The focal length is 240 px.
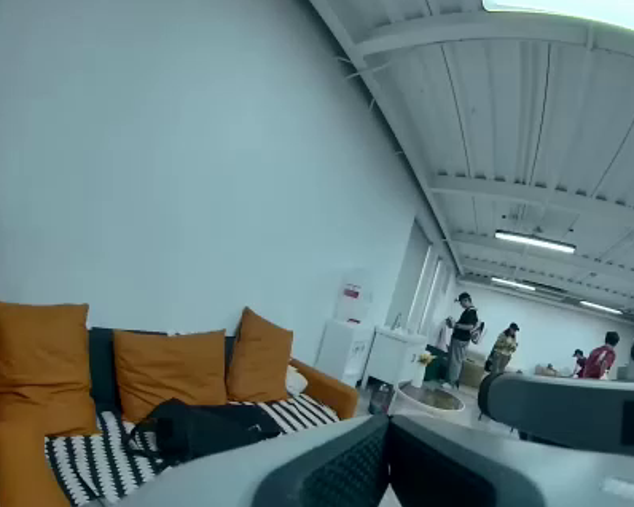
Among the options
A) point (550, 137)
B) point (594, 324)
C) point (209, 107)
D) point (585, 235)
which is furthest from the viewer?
point (594, 324)

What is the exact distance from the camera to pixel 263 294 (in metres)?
1.568

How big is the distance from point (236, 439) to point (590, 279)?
241.20 inches

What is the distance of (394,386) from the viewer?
238.9cm

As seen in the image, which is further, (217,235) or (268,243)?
(268,243)

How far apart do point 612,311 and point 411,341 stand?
15.829 feet

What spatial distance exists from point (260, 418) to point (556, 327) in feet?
18.858

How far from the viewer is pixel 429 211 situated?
3.559m

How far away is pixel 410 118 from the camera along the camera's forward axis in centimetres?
216.5

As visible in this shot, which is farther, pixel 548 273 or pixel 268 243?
pixel 548 273

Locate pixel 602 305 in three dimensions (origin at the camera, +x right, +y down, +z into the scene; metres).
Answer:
(5.796, 0.807, 2.664)

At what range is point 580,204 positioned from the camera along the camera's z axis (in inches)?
65.46

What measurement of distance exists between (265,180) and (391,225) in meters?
1.657

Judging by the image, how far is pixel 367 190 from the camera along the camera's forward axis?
2.239 m

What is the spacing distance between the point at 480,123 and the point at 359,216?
4.641ft

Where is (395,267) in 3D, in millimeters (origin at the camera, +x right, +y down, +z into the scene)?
(970, 154, 2895)

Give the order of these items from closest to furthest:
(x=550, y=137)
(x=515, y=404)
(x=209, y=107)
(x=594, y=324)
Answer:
1. (x=515, y=404)
2. (x=209, y=107)
3. (x=550, y=137)
4. (x=594, y=324)

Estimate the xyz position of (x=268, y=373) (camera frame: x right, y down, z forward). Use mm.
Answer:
(-308, 677, 1314)

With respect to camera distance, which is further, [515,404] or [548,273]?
[548,273]

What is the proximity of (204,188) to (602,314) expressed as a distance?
6.765 metres

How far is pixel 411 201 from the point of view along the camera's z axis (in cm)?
299.9

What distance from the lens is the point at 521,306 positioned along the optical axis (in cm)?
383.4

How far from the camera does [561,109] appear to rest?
1.131 metres
